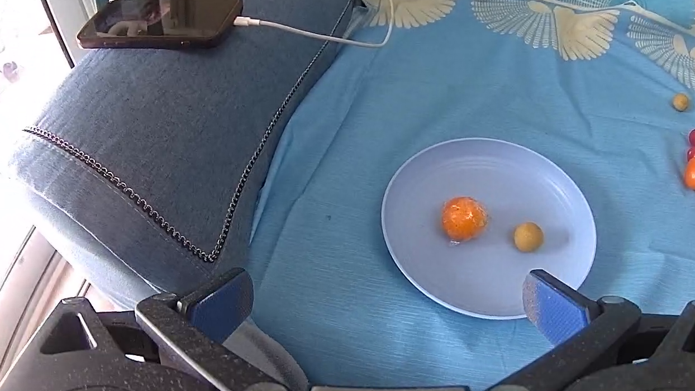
Question: Hey, quick question: would the peeled tangerine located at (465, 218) be too wide for the gripper if the fingers open to 7 centimetres?
Answer: No.

Question: In camera terms, the target is the pale blue plate located at (478, 276): what left/right, up/down and forward/back move should the yellow fruit located at (528, 233) make to get there? Use centimetres.
Answer: Left by 4.7 centimetres, then down by 3.5 centimetres, then back by 1.0 centimetres.

Question: For a robot that picked up the peeled tangerine, which way would it carry it to reach the phone, left or right in the frame?
Answer: Left.

Question: To land on the phone, should the peeled tangerine move up or down on screen?
Answer: Up.

